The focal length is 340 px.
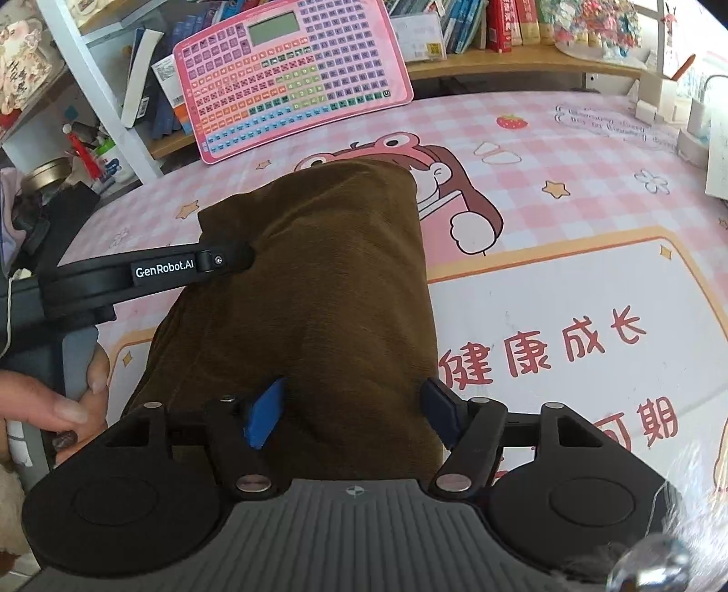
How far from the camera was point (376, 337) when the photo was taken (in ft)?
0.437

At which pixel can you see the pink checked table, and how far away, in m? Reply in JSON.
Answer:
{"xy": [569, 292], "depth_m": 0.185}

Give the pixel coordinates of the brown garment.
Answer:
(310, 292)

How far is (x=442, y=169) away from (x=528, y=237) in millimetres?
112

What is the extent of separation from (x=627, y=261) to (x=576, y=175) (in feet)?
0.354

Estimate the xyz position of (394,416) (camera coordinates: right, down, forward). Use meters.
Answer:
(0.015, 0.042, 0.121)

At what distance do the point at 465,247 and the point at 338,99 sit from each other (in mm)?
303

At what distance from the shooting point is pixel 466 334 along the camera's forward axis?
18.9cm

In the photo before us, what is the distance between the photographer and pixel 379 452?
4.64 inches

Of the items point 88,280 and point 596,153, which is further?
point 596,153

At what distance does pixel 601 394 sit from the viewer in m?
0.143

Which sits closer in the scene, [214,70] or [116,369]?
[116,369]

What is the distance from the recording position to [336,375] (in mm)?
125

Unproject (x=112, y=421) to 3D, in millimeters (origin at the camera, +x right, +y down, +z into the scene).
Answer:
(-196, 95, 213)

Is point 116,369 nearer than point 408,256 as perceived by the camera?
No

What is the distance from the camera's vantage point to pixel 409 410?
125 mm

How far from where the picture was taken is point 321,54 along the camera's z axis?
36.4 cm

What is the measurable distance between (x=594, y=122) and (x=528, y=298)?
0.306 m

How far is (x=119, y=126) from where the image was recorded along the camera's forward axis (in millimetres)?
402
